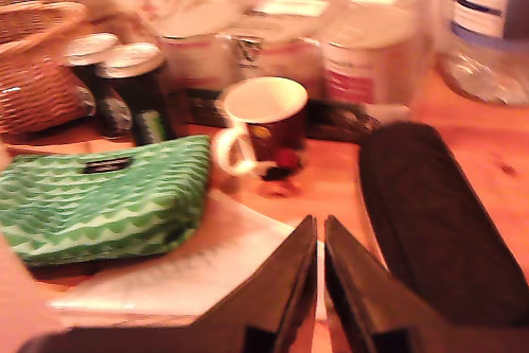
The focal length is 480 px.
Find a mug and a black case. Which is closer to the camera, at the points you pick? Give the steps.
Mug: pixel (264, 108), depth: about 49.5 cm
Black case: pixel (440, 243), depth: about 34.7 cm
Depths: 34.7 < 49.5
Closer to the camera: black case
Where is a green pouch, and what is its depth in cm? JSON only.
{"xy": [131, 201], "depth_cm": 40.4}
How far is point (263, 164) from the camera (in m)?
0.476
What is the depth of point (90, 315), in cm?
37.8
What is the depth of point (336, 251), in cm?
10.7
